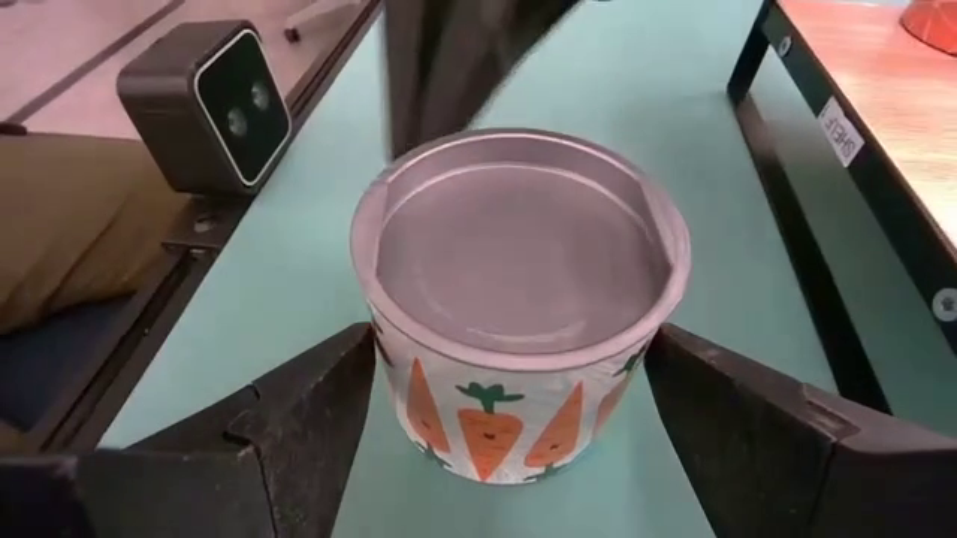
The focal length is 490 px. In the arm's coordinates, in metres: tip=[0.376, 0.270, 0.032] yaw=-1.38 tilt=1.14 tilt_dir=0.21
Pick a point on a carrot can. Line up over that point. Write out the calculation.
Carrot can: at (519, 299)
Going straight down, the gripper lands at: (522, 351)
Error right in the image ≈ -0.001 m
Error up in the image ≈ -0.002 m
Image right, in the arm's axes = (cos(yaw), sin(yaw)) = (cos(-1.38), sin(-1.38)) = (0.190, -0.982)
Image up, in the arm's axes = (-sin(yaw), cos(yaw)) = (0.982, 0.190)
Move = error right · image right + error up · image up = -0.001 · (0.190, -0.982) + (-0.002) · (0.982, 0.190) = (-0.002, 0.001) m
Goal = tip + move = (0.376, 0.270) + (-0.002, 0.001) = (0.374, 0.271) m
Distance to move = √((-0.002)² + 0.001²) = 0.002 m
Lined up before the move (within 0.02 m)? 0.002 < 0.02, so yes
